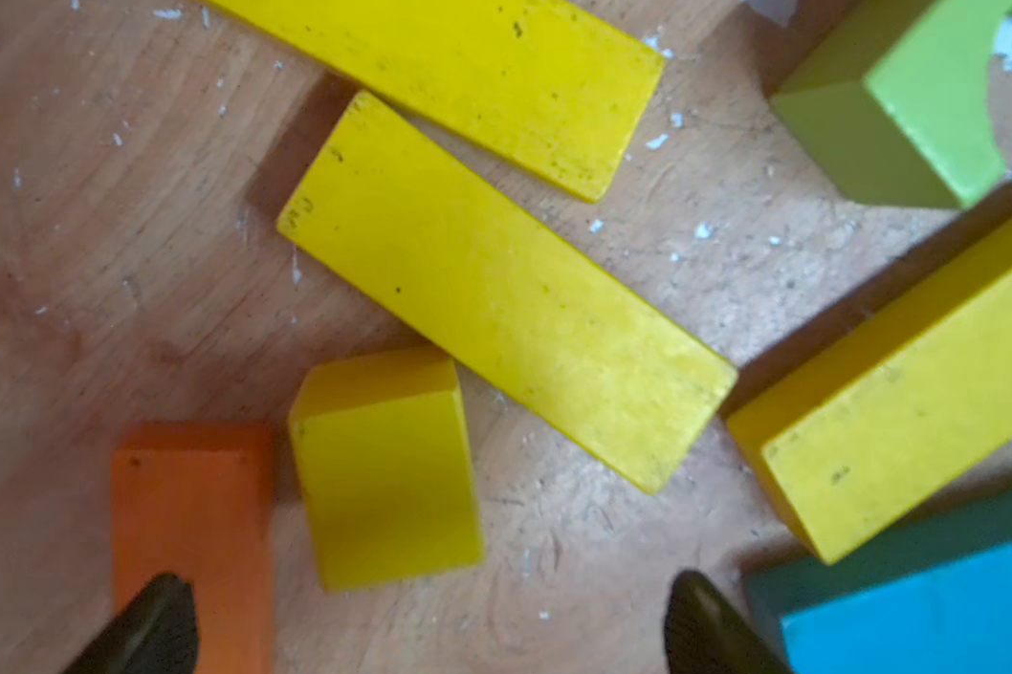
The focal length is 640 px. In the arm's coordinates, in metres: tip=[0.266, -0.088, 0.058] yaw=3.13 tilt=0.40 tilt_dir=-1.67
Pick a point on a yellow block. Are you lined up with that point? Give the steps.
Yellow block: at (387, 213)
Spot straight below the gripper: (422, 540)
Offset right in the picture ≈ -0.006 m
Offset up in the picture ≈ 0.054 m
Picture right, in the arm's axes = (cos(yaw), sin(yaw)) = (cos(3.13), sin(3.13)) = (-1.000, 0.012)
Picture up, in the arm's axes = (-sin(yaw), cos(yaw)) = (-0.012, -1.000)
Move = offset right × picture right + offset up × picture up = -0.006 × (-1.000, 0.012) + 0.054 × (-0.012, -1.000) = (0.005, -0.054) m
Goal = tip + move = (0.266, -0.088) + (0.005, -0.054) = (0.271, -0.142) m
Distance to move = √(0.005² + (-0.054)²) = 0.054 m
Lined up (within 0.02 m)? 0.054 ≥ 0.02, so no
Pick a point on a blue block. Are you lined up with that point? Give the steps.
Blue block: at (1000, 587)
Spot straight below the gripper: (422, 540)
Offset right in the picture ≈ 0.119 m
Offset up in the picture ≈ -0.020 m
Picture right, in the arm's axes = (cos(yaw), sin(yaw)) = (cos(3.13), sin(3.13)) = (-1.000, 0.012)
Picture up, in the arm's axes = (-sin(yaw), cos(yaw)) = (-0.012, -1.000)
Move = offset right × picture right + offset up × picture up = 0.119 × (-1.000, 0.012) + (-0.020) × (-0.012, -1.000) = (-0.119, 0.021) m
Goal = tip + move = (0.266, -0.088) + (-0.119, 0.021) = (0.147, -0.067) m
Distance to move = √((-0.119)² + 0.021²) = 0.121 m
Lined up (within 0.02 m)? 0.121 ≥ 0.02, so no
